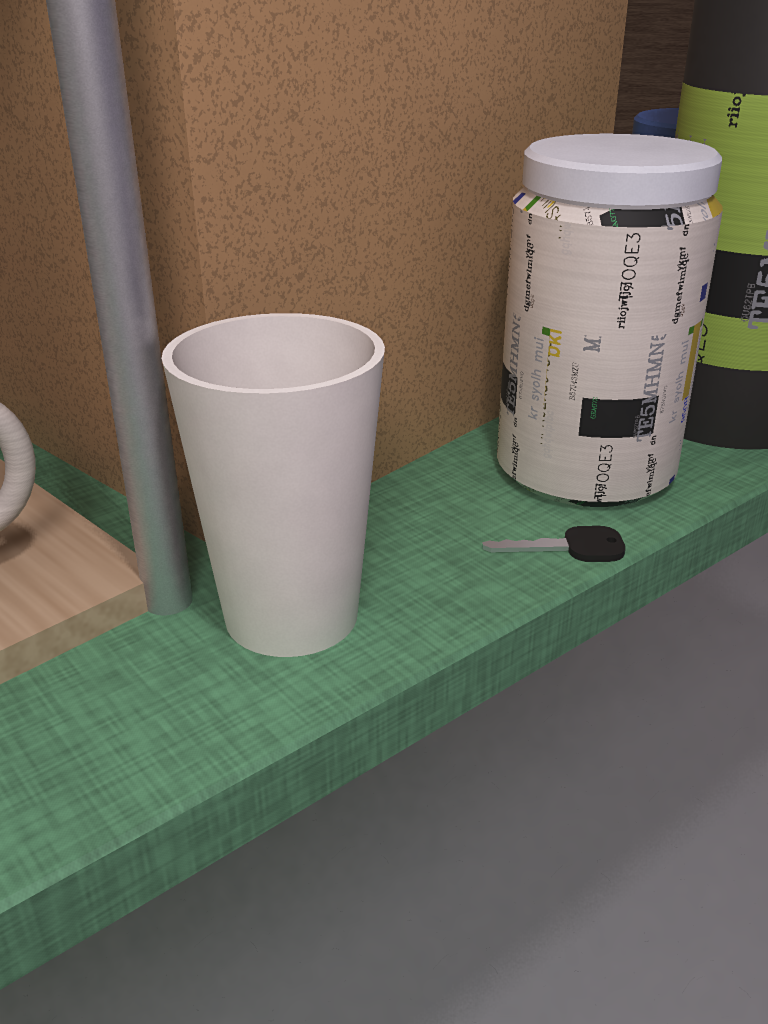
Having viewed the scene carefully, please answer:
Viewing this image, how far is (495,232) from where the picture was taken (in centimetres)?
43.1

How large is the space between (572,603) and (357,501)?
0.103m

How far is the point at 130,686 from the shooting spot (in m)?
0.308

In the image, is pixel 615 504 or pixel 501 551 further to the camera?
pixel 615 504

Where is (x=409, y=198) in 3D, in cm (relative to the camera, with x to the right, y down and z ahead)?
(1.0, -12.6, 38.1)

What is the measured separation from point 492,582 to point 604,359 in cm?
9.7

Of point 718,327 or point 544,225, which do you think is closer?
point 544,225

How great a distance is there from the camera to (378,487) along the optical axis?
1.386ft

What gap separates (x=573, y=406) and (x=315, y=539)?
139 mm

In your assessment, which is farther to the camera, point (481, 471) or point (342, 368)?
point (481, 471)

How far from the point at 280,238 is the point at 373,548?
12.4 cm

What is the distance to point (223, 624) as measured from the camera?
0.336 metres

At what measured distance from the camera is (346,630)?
0.329 metres

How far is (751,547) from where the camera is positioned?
1.531m

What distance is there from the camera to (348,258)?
36.7 centimetres

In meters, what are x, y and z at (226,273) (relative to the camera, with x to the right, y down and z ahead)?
(-0.054, -0.082, 0.325)

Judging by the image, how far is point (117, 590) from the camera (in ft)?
1.093
